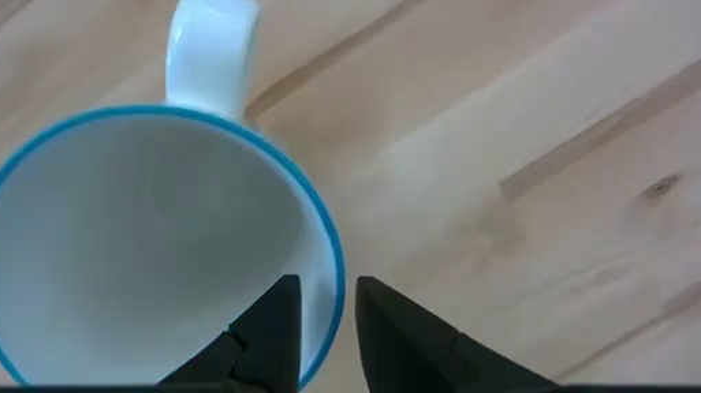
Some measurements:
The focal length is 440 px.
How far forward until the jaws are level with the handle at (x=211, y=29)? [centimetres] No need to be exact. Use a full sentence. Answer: The approach-axis offset between the TCP and the handle at (x=211, y=29) is 1 cm.
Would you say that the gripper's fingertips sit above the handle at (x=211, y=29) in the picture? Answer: No.
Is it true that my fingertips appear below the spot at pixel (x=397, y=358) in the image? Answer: No.
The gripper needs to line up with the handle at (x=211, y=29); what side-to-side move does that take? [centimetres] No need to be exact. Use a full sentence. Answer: I need to move sideways to line up with the handle at (x=211, y=29), and the move is 3 cm to the left.
